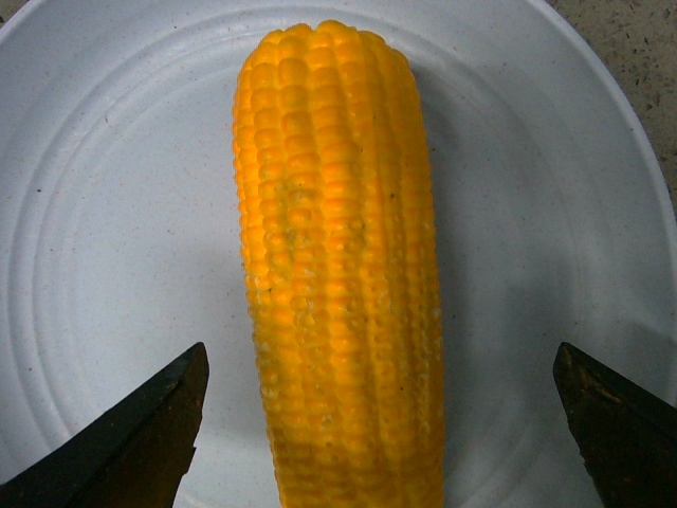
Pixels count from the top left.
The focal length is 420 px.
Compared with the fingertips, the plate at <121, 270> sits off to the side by 82 millimeters to the left.
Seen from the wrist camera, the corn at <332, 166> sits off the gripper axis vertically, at 41 millimeters up.
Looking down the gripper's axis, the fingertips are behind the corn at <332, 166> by 14 millimeters.
